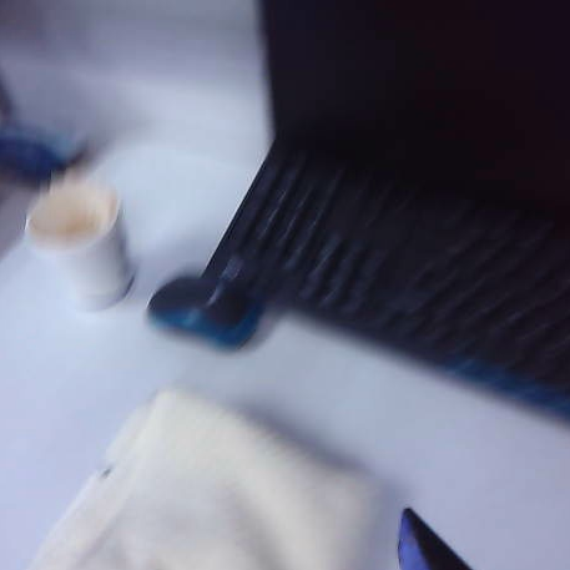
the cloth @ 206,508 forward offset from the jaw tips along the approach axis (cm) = 16
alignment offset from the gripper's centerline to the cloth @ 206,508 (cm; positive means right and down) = -2, 20
